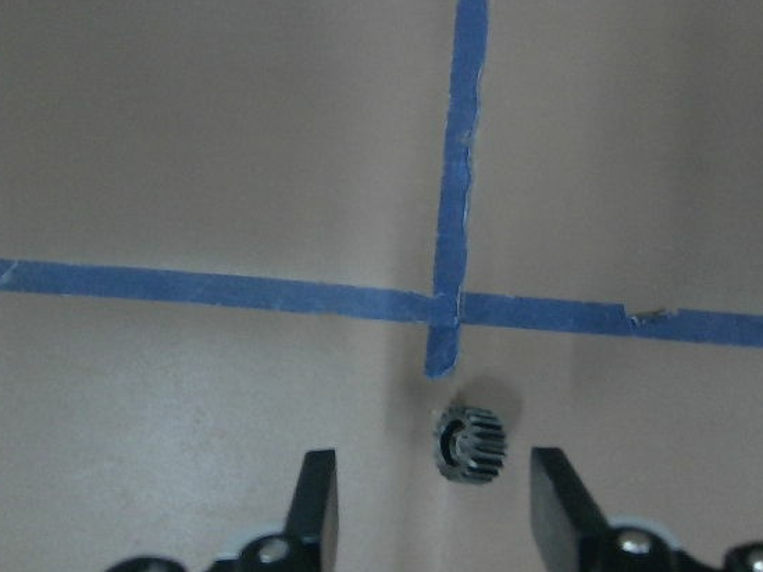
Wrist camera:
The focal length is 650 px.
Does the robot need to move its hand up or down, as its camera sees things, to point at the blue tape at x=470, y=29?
up
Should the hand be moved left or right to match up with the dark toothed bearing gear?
right
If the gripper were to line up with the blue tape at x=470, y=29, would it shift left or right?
right
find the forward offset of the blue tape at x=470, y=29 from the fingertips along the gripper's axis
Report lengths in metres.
0.051 m
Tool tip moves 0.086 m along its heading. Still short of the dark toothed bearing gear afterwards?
no
